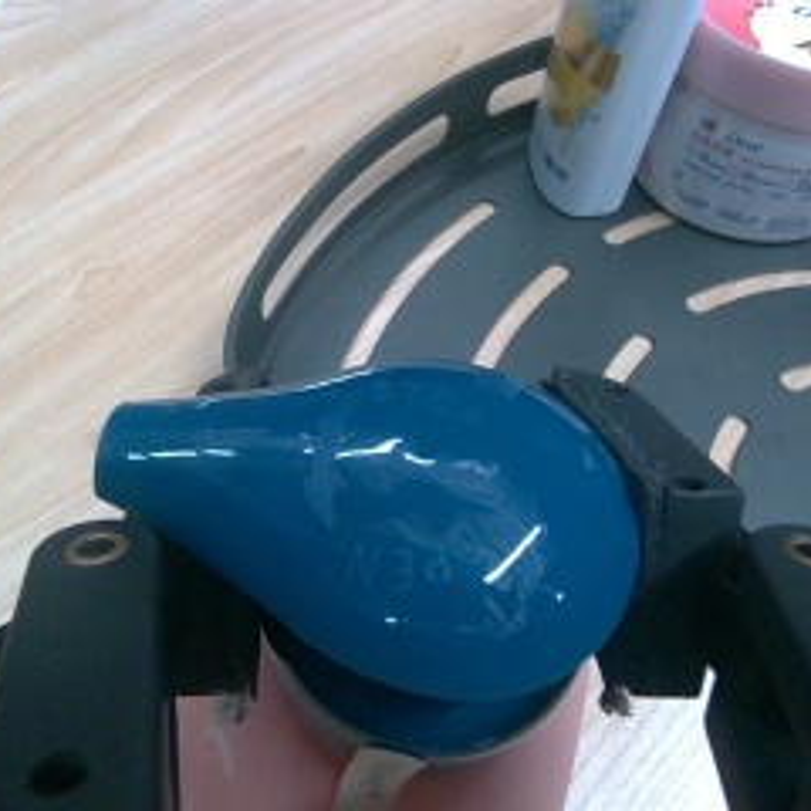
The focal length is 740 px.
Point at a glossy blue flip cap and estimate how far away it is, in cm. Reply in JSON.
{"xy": [400, 498], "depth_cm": 7.3}
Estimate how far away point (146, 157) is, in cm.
30.9
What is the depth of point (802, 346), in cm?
25.1
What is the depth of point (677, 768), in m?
0.19
